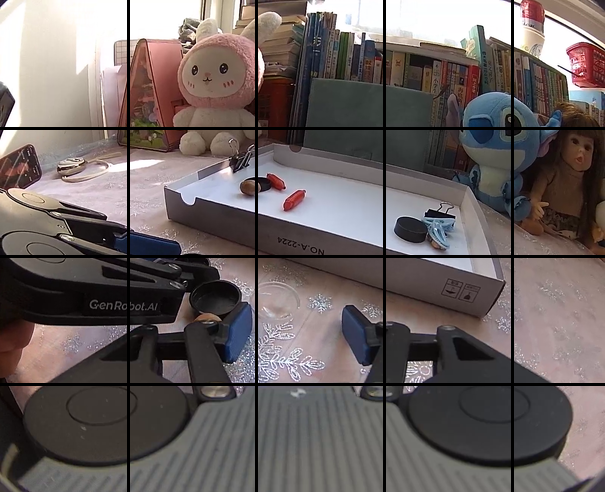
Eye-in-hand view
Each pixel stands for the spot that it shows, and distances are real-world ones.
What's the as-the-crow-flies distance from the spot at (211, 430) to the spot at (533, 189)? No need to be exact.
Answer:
20 inches
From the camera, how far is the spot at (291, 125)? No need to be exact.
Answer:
22 inches
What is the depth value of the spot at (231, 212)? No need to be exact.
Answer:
9 inches
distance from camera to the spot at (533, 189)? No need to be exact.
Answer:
13 inches
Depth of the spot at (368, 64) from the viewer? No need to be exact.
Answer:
18 inches
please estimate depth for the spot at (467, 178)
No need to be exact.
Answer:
16 inches
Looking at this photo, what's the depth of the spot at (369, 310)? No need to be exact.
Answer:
7 inches
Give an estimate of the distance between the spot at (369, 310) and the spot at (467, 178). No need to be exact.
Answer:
14 inches
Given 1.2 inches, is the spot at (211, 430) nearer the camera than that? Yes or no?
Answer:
No
